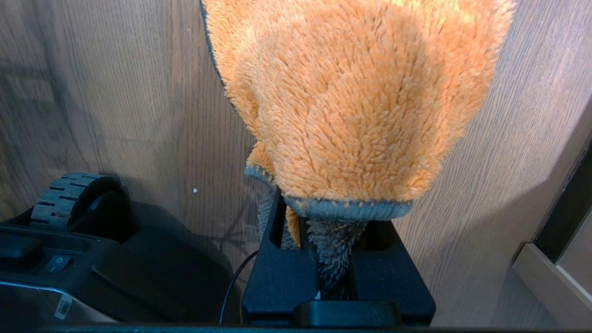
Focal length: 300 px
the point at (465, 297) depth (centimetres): 55
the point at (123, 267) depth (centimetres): 34
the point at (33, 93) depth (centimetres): 44
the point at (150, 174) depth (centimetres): 49
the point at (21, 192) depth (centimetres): 52
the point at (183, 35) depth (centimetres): 39
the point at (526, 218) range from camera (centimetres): 48
